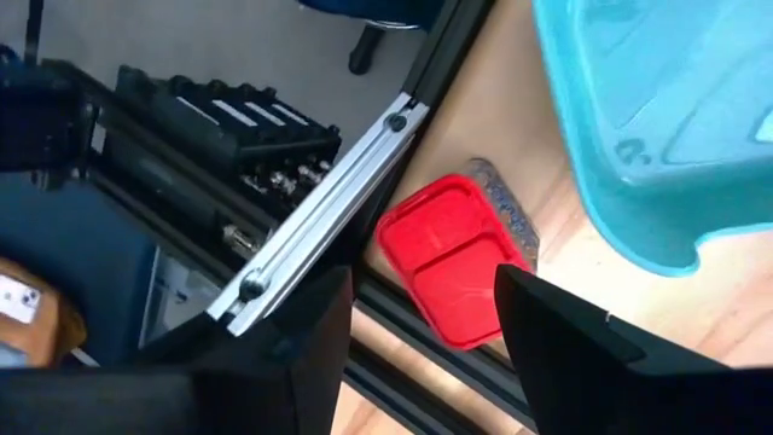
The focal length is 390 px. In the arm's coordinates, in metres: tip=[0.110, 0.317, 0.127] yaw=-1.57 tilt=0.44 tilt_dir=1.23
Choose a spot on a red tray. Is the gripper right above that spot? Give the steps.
Red tray: at (453, 259)
Where the gripper would land: (464, 240)
Gap right in the image: about -0.005 m
Gap up in the image: about -0.008 m
Image right, in the arm's axes = (cos(yaw), sin(yaw)) = (cos(-1.57), sin(-1.57)) = (0.001, -1.000)
Image up, in the arm's axes = (-sin(yaw), cos(yaw)) = (1.000, 0.001)
Move = gap right * image right + gap up * image up = -0.005 * (0.001, -1.000) + (-0.008) * (1.000, 0.001) = (-0.008, 0.005) m
New position = tip + move = (0.110, 0.317) + (-0.008, 0.005) = (0.102, 0.322) m
Distance to move = sqrt((-0.008)^2 + 0.005^2) = 0.009 m
Lined up (within 0.02 m)? 0.009 < 0.02, so yes
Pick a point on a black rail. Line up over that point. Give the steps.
Black rail: at (442, 54)
Where the gripper would land: (464, 240)
Gap right in the image: about -0.034 m
Gap up in the image: about 0.084 m
Image right, in the arm's axes = (cos(yaw), sin(yaw)) = (cos(-1.57), sin(-1.57)) = (0.001, -1.000)
Image up, in the arm's axes = (-sin(yaw), cos(yaw)) = (1.000, 0.001)
Move = gap right * image right + gap up * image up = -0.034 * (0.001, -1.000) + 0.084 * (1.000, 0.001) = (0.084, 0.034) m
New position = tip + move = (0.110, 0.317) + (0.084, 0.034) = (0.194, 0.351) m
Distance to move = sqrt(0.084^2 + 0.034^2) = 0.091 m
Lined up to begin with (within 0.02 m)? 0.091 >= 0.02, so no
